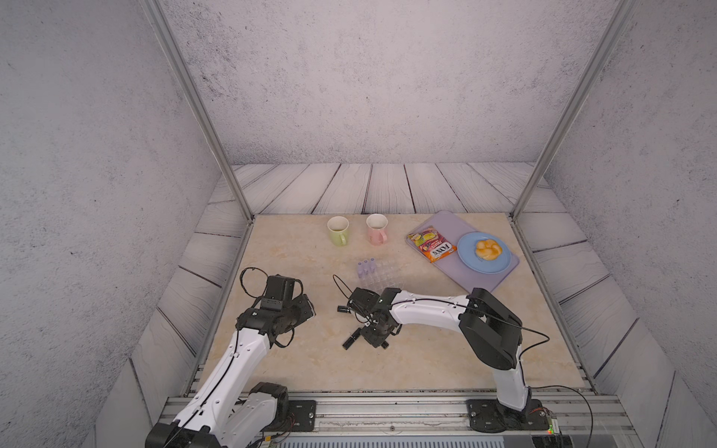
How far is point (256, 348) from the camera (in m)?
0.52
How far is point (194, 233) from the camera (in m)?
0.89
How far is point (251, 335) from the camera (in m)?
0.53
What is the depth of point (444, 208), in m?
1.26
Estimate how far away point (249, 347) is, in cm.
51.3
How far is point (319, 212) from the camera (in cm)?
126.7
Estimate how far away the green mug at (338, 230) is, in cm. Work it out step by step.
Opposite edges: (338, 214), (338, 246)
Physical span ≈ 12.5 cm
Span in the image = 246 - 214 = 32 px
Focal length ≈ 280 px
Distance = focal length · physical span / span in the image = 280 · 12.5 / 32 = 109.4 cm
